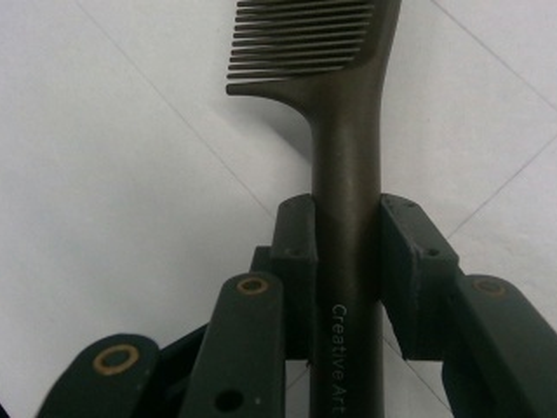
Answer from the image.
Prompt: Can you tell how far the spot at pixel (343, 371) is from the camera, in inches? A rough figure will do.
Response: Maybe 3 in.

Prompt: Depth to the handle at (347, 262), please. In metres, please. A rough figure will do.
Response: Roughly 0.08 m.

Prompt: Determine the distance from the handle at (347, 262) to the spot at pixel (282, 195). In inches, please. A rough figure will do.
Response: That's roughly 2 in.

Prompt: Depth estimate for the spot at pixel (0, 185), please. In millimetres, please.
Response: 145 mm.

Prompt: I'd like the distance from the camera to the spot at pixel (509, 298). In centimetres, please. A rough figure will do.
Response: Depth: 6 cm.

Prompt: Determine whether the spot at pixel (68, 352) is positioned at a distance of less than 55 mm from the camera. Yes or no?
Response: No.

